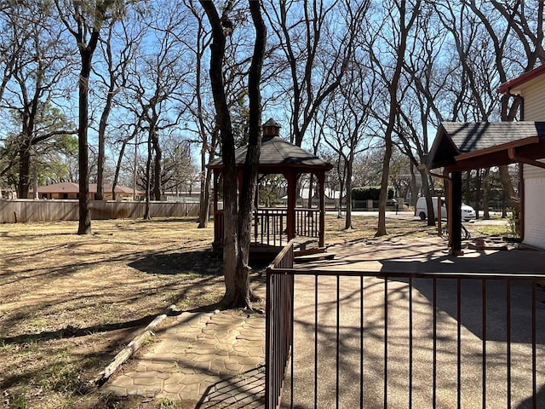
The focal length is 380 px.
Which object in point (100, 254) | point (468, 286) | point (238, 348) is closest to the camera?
point (238, 348)

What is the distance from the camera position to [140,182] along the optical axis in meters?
59.7

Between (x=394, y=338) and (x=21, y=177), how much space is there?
2685 centimetres

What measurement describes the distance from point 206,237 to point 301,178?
35979 millimetres

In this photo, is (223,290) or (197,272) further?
(197,272)

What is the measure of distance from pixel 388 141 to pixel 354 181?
4620cm

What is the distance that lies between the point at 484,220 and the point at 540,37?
16.9 m

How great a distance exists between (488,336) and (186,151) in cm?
2441

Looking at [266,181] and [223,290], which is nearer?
[223,290]

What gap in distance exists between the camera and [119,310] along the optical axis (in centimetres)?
506

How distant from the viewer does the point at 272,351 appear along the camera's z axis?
92.8 inches

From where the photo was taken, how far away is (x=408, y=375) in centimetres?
305

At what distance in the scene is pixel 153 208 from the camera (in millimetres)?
28000

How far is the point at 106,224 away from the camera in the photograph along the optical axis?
1995cm

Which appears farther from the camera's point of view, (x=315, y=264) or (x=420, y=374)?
(x=315, y=264)

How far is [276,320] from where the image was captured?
8.23 ft

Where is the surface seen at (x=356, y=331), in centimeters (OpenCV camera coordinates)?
(90, 137, 409)

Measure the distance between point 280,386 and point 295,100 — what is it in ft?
44.1

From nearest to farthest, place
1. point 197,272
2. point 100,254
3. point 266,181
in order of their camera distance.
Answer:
point 197,272 → point 100,254 → point 266,181

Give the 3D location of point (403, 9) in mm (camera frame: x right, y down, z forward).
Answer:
(4659, -6936, 13586)

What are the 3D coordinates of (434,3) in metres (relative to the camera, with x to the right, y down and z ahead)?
(6.22, -7.69, 14.61)

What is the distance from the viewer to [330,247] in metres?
11.4

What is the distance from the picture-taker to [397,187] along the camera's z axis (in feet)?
194
